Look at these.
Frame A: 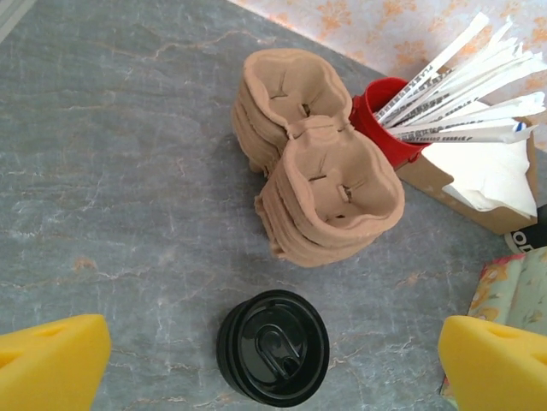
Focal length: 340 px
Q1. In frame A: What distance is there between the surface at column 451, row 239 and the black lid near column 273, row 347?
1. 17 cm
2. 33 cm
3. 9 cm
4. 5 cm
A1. 2

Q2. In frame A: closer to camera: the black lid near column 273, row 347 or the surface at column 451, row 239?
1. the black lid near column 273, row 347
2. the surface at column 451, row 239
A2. 1

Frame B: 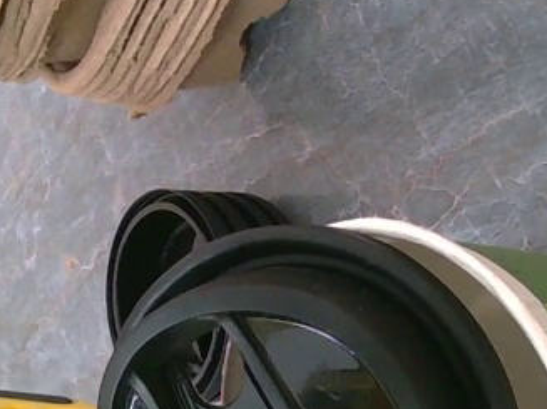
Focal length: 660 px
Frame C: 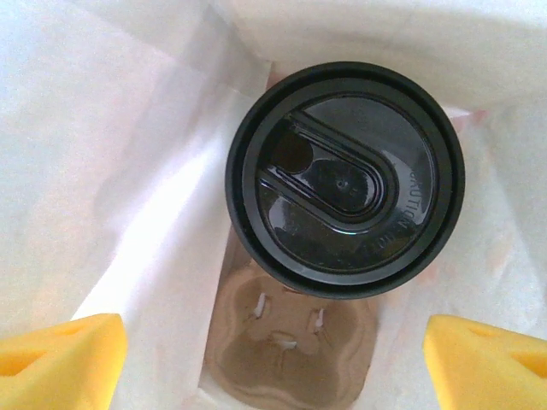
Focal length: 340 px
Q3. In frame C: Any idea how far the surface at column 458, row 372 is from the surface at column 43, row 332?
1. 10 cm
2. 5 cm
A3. 1

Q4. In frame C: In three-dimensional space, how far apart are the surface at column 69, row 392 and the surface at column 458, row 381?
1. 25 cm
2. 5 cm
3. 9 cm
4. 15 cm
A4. 3

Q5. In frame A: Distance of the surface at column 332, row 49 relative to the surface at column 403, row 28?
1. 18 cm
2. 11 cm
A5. 2

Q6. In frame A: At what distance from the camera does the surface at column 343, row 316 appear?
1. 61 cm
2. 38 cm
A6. 2

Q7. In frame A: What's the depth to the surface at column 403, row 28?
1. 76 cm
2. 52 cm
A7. 2

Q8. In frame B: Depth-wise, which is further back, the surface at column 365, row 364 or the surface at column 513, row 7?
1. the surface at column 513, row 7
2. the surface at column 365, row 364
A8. 1

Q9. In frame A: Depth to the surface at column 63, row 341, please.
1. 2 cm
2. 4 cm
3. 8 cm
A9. 3

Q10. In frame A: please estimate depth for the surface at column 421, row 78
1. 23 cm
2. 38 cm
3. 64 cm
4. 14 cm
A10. 2

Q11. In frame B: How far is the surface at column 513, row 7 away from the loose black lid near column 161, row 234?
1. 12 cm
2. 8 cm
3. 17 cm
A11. 3

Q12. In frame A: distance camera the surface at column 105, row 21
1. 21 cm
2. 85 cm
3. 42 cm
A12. 3

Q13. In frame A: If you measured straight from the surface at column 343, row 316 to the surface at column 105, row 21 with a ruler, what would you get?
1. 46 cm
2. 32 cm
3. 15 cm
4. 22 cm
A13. 1

